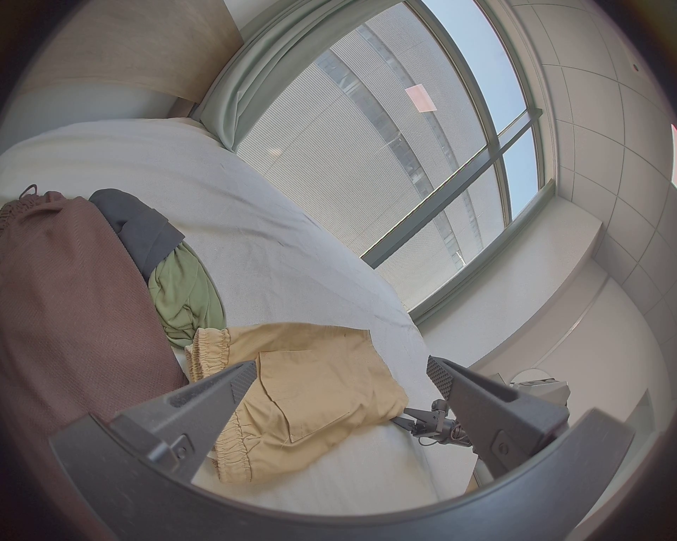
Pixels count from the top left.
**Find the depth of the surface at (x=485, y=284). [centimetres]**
166.8 cm.

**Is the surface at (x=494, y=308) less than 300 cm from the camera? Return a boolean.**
True

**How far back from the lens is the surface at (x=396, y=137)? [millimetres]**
1024 mm.

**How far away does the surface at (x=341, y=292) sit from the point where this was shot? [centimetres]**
64.2 cm.

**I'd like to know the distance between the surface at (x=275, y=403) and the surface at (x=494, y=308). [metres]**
2.173 m.

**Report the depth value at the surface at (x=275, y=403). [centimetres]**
17.2 cm.

